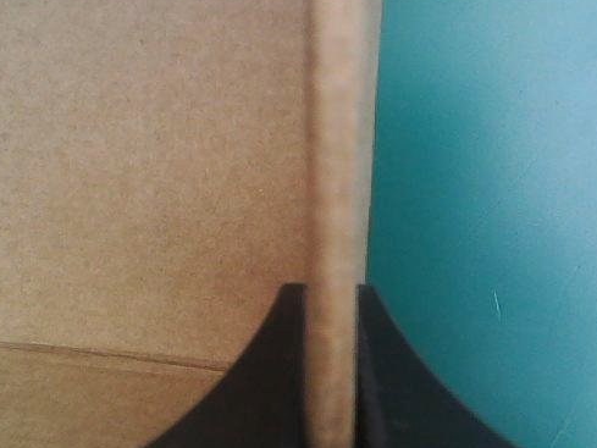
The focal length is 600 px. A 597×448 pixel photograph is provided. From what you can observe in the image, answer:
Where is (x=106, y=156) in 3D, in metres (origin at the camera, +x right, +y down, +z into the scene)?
(-0.054, -0.019, 0.172)

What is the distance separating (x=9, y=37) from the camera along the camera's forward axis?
16.7 centimetres

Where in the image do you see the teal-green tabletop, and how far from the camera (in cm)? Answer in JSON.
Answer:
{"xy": [541, 149], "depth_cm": 26.5}

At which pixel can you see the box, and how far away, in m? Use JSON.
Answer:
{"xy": [115, 125], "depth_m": 0.169}

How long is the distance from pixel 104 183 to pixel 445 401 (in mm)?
124

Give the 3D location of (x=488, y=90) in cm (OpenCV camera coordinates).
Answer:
(8.9, -6.2, 27.4)

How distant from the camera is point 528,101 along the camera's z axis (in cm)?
26.8

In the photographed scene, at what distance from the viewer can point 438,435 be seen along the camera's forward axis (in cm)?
7.3

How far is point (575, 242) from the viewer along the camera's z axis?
0.850 ft

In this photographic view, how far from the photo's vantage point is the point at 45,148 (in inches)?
6.84

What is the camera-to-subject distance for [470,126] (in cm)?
27.6

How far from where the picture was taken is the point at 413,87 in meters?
0.286

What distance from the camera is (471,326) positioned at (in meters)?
0.273

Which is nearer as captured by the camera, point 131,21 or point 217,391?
point 217,391

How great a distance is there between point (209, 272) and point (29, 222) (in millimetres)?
55

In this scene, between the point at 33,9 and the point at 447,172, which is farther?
the point at 447,172

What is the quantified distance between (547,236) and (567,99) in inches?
2.42

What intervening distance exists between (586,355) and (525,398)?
0.103ft
